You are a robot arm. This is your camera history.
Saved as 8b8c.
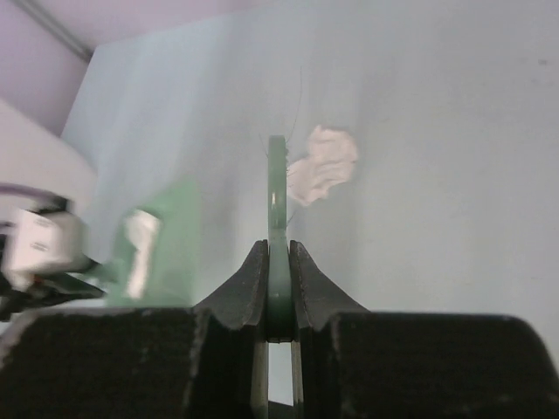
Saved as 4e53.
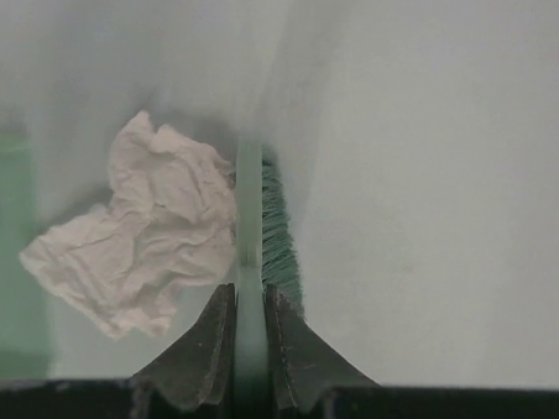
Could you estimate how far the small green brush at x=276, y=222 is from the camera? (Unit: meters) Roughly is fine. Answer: 0.27
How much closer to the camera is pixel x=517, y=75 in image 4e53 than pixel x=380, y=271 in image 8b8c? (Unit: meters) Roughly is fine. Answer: 0.13
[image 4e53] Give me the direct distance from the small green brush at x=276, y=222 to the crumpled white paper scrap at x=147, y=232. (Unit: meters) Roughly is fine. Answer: 0.07
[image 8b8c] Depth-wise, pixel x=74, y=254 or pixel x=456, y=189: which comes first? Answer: pixel x=74, y=254
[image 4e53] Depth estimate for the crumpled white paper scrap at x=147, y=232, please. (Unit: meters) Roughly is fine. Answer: 0.27
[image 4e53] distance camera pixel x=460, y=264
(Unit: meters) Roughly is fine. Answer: 0.29
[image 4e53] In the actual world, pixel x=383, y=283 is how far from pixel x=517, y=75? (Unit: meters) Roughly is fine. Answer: 0.14
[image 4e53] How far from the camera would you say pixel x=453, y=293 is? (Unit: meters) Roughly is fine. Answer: 0.29
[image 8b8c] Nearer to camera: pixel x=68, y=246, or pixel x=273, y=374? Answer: pixel x=68, y=246
